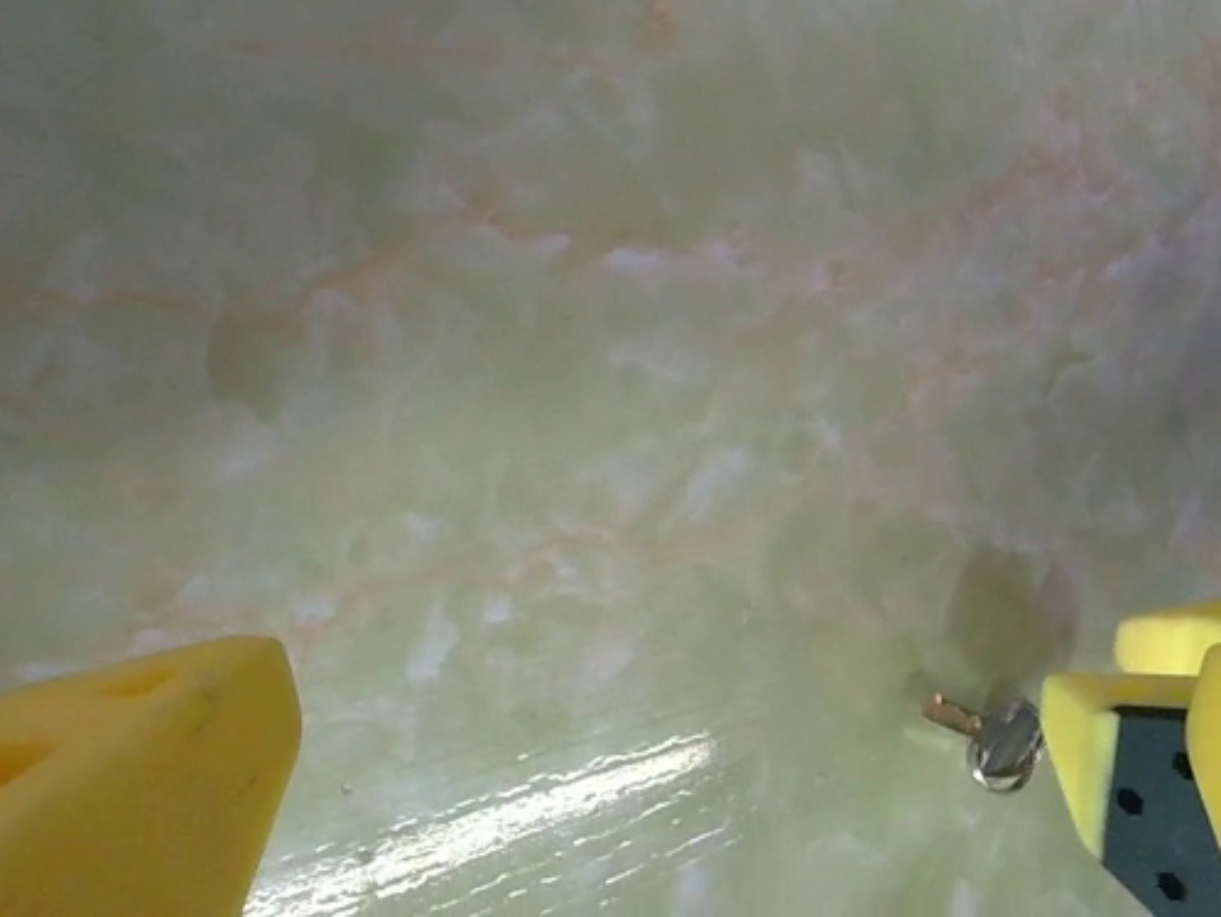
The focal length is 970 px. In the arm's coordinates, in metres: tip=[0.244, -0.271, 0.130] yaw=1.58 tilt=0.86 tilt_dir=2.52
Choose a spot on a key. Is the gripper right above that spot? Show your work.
Key: at (996, 736)
Going straight down, the gripper lands at: (417, 548)
Gap right in the picture: about 0.163 m
Gap up in the picture: about -0.057 m
Picture right, in the arm's axes = (cos(yaw), sin(yaw)) = (cos(1.58), sin(1.58)) = (-0.009, 1.000)
Picture up, in the arm's axes = (-sin(yaw), cos(yaw)) = (-1.000, -0.009)
Move = gap right * picture right + gap up * picture up = 0.163 * (-0.009, 1.000) + (-0.057) * (-1.000, -0.009) = (0.056, 0.164) m
Goal = tip + move = (0.244, -0.271) + (0.056, 0.164) = (0.300, -0.107) m
Length of the move = sqrt(0.056^2 + 0.164^2) = 0.173 m
Lined up (within 0.02 m)? 0.173 >= 0.02, so no
